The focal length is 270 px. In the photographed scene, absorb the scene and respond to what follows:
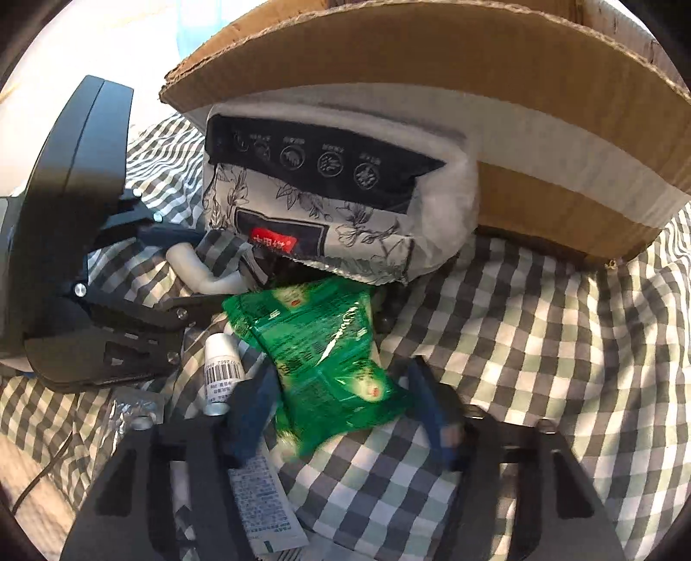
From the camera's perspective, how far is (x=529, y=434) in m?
0.066

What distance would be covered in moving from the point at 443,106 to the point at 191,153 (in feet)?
0.863

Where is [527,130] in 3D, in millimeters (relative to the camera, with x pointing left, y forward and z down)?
(-52, 52, -45)

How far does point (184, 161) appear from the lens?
0.705 feet

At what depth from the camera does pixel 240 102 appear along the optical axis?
0.081 meters

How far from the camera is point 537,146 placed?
0.182 feet

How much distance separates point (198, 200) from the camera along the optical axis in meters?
0.178

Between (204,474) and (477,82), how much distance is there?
4.88 inches

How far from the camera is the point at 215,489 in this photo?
4.6cm

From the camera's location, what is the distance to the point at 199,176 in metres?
0.193

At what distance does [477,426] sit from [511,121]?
0.308 ft

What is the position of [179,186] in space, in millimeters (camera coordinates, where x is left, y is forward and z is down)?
(151, 194, -93)

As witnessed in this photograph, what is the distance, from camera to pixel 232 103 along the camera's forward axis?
82 mm

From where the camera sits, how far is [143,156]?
0.230m

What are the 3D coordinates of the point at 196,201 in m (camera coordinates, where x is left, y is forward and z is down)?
(0.117, 0.179, -0.069)
